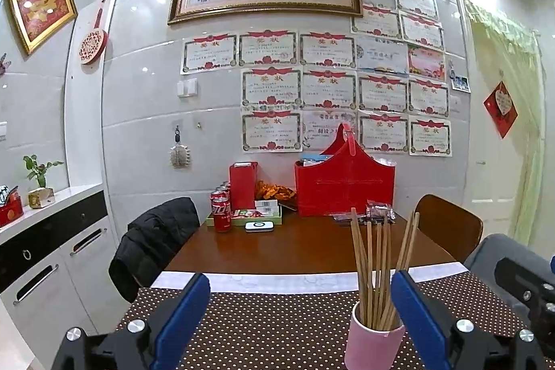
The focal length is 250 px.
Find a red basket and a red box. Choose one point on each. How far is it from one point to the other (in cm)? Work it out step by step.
Red basket: at (333, 186), depth ≈ 97.6 cm
Red box: at (244, 171), depth ≈ 99.4 cm
Difference across the image ≈ 36.7 cm
Depth difference = 99.4 - 97.6 = 1.8 cm
Straight-line distance = √(difference across the image² + depth difference²) = √(36.7² + 1.8²) = 36.7 cm
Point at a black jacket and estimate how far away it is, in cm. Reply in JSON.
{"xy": [157, 235], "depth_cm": 70.1}
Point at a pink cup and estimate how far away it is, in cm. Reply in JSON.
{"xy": [371, 350], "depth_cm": 28.4}
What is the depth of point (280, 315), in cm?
45.2
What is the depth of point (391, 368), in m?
0.316
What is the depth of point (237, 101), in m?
1.037
